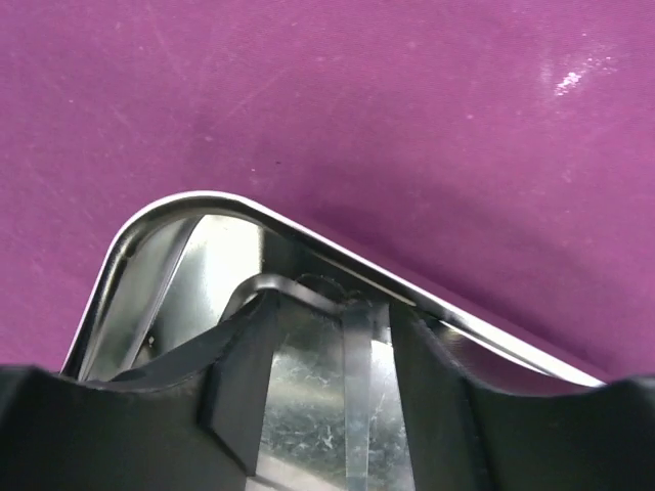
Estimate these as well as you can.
> At what distance from the camera does pixel [187, 105] appear (cm)? No need to be exact. Just the number.
19
> At what distance from the camera does pixel [282, 52] appear (cm)? No need to be exact. Just the number.
18
> At what distance from the camera does pixel [166, 471] appear (cm)? No need to be exact. Just the number.
6
> At what distance from the camera does pixel [284, 207] appear (cm)? No need to be exact. Just the number.
19
> At what distance from the camera does pixel [205, 53] appear (cm)? No need to be exact. Just the number.
18
> At what distance from the camera does pixel [318, 59] appear (cm)? No need to be exact. Just the number.
18
> Distance between pixel [166, 471] and pixel [318, 59] please
[cm] No need to be exact. Just the number.
16
> Estimate the real-world distance between pixel [187, 105] and pixel [282, 52]. [cm] No need to be exact. Just the number.
5
